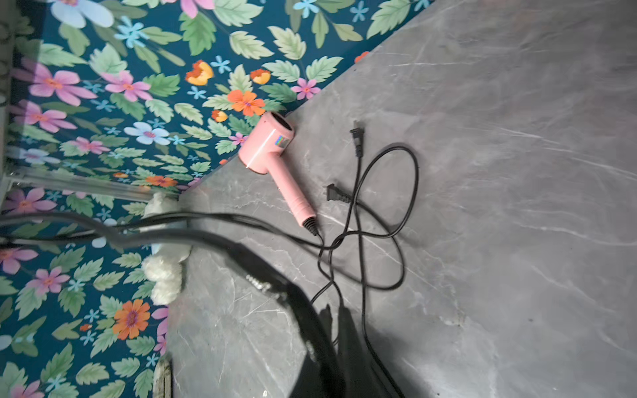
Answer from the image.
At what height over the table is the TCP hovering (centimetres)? 23.5 cm
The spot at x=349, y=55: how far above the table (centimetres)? 1.6 cm
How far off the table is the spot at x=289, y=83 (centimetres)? 5.0 cm
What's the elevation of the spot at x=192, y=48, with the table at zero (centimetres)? 21.1 cm
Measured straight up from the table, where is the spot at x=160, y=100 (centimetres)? 20.6 cm
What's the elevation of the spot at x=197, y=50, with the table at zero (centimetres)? 20.4 cm
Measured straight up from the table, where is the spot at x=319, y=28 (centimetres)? 9.1 cm
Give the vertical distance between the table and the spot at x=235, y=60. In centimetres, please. 15.2 cm
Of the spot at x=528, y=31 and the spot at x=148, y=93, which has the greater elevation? the spot at x=148, y=93
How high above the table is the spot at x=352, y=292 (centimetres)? 0.0 cm
